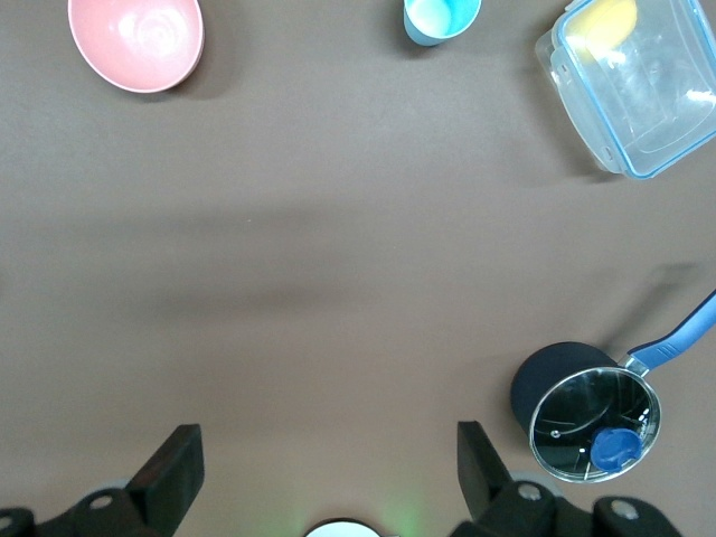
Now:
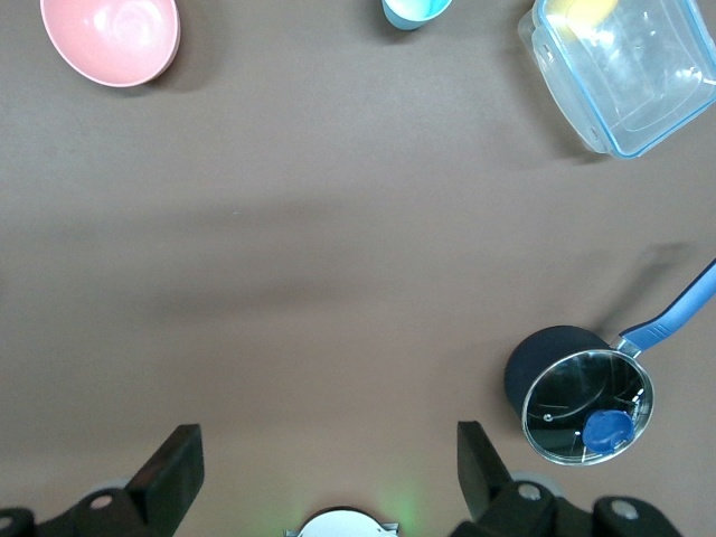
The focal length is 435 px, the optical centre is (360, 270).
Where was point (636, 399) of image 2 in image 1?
[642, 418]
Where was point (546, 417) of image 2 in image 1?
[553, 434]
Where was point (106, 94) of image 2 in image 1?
[127, 99]
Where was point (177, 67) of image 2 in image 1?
[198, 75]
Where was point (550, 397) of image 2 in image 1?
[558, 413]
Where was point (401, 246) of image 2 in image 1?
[412, 258]
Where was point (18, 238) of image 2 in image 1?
[31, 239]
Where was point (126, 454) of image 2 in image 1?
[129, 459]
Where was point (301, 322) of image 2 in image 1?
[310, 331]
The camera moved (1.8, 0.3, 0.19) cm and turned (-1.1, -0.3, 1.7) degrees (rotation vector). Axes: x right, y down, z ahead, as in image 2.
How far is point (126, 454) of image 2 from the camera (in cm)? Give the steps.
In image 1: (129, 459)
Lens distortion: small
Without the rotation = (129, 459) rotated by (1.1, 0.3, -1.7) degrees = (139, 455)
Parallax in x = 139 - 126 = 13 px
Pixels from centre = 139 - 360 = -221 px
Depth = (focal length × move right - pixels from centre × move ahead) / parallax = (435 × 1.8 - (-221) × 0.19) / 13 = (783 - (-41.99)) / 13 = 824.99 / 13 = 63.5 cm
